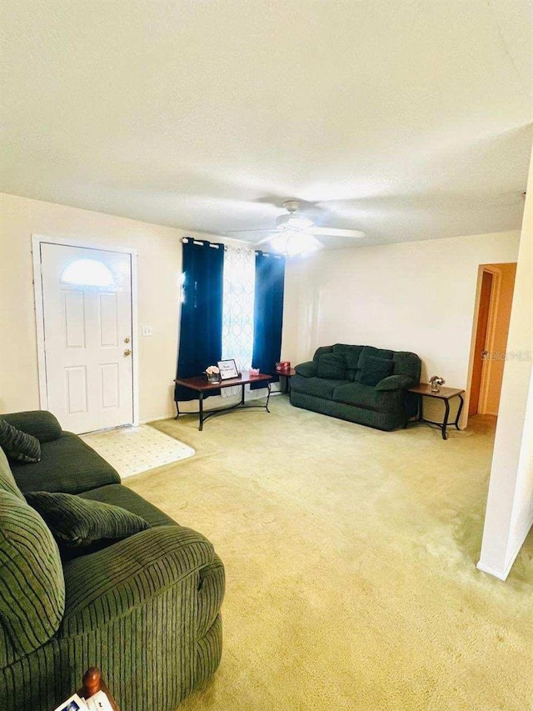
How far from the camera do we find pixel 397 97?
5.11 feet

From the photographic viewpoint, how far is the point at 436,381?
4.41 m

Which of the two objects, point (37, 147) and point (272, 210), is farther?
point (272, 210)

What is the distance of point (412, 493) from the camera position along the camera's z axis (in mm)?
2857

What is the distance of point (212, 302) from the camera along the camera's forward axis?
4.78 m

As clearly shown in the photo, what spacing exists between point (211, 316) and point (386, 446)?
2.71 m

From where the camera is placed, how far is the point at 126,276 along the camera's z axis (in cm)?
405

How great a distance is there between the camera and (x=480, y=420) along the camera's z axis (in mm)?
4953

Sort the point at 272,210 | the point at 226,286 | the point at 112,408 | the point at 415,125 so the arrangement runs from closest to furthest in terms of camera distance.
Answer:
the point at 415,125 < the point at 272,210 < the point at 112,408 < the point at 226,286

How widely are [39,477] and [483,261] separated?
4.74 meters

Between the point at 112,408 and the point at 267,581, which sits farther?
the point at 112,408

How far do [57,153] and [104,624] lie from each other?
100 inches

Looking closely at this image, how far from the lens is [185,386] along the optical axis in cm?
442

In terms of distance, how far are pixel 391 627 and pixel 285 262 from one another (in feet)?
16.3

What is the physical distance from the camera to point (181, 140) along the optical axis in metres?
2.02

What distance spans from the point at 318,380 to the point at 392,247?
2109 mm

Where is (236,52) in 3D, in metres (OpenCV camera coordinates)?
(-0.11, -1.14, 1.33)

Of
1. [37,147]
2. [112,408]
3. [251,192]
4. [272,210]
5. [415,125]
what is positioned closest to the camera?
[415,125]

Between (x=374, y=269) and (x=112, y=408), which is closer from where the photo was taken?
(x=112, y=408)

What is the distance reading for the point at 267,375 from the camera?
518cm

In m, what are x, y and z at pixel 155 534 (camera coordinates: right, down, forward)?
(-0.41, 0.66, 1.30)

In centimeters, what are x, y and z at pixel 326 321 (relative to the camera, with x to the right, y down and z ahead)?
(97, -56, 579)

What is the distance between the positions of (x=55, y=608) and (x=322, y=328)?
5.22 meters
